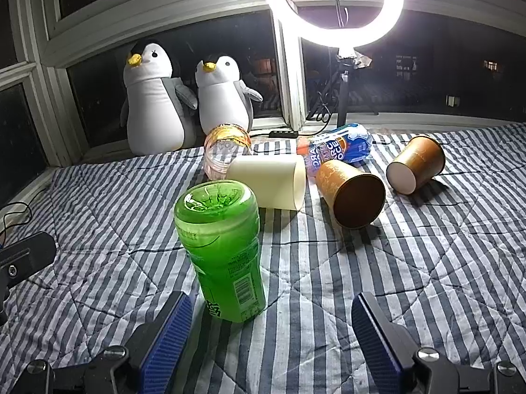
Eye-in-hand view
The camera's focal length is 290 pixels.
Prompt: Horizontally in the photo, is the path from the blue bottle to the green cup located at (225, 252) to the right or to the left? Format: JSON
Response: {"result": "left"}

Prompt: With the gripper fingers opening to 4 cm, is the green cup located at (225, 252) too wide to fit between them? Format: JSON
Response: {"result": true}

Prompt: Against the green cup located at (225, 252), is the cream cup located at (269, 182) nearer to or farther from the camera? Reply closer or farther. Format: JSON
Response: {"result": "farther"}

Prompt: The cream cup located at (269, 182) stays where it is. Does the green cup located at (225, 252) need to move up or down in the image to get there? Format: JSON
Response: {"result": "up"}

